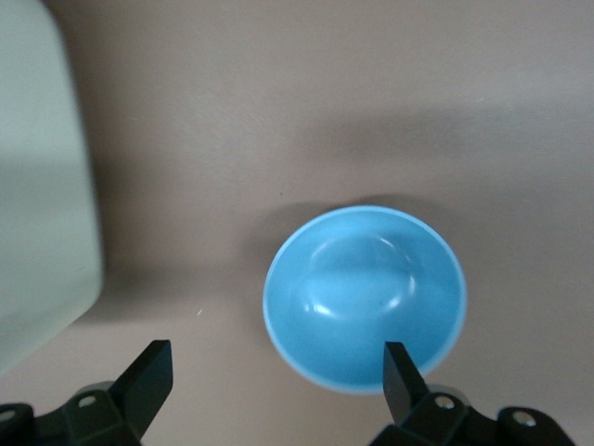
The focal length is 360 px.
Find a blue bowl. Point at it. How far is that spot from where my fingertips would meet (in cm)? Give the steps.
Where the fingertips would meet: pixel (277, 363), depth ≈ 16.4 cm
Blue bowl: pixel (364, 278), depth ≈ 27.0 cm
Forward = object depth - fingertip depth = 27.0 - 16.4 = 10.6 cm
Right of the fingertips ≈ 5.9 cm
Down from the fingertips ≈ -2.4 cm
Total distance = √(forward² + right² + down²) = √(10.6² + 5.9² + (-2.4)²) = 12.4 cm
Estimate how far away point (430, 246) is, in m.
0.247
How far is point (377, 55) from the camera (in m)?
0.246
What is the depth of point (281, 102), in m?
0.256
